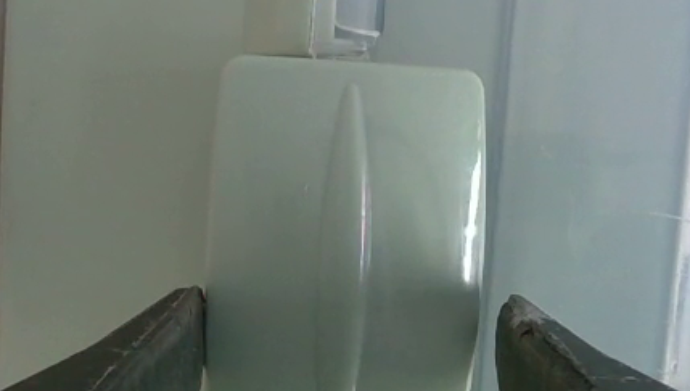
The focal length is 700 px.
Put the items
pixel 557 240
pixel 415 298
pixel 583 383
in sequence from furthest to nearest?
pixel 557 240, pixel 415 298, pixel 583 383

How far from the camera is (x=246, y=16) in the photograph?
16.8 cm

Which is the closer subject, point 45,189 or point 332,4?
point 332,4

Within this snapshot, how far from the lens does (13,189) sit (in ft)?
0.672

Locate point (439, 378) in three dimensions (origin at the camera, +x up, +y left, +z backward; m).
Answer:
(-0.039, -0.020, -0.145)

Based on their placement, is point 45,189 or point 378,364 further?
point 45,189

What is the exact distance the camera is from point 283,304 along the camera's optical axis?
0.469 feet

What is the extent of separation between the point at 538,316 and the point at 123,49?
5.06 inches

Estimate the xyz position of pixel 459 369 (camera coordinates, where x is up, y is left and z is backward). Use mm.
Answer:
(-37, -24, -145)

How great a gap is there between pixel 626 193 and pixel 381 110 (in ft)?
0.214

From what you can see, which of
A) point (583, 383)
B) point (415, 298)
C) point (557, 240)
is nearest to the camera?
point (583, 383)

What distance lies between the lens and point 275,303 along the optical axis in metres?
0.143

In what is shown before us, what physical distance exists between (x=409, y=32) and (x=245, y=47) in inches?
1.58

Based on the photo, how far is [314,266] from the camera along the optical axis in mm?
143

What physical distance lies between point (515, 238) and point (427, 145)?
1.68 inches

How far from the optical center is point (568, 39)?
16.9 centimetres

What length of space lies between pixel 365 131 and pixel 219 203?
0.033 metres

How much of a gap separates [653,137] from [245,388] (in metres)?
0.110

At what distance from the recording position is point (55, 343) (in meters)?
0.200

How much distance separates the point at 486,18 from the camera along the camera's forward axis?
173mm

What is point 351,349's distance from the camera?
142 mm

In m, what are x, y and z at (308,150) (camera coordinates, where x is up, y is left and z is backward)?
(0.009, 0.008, -0.143)

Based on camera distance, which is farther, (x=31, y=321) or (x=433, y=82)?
(x=31, y=321)
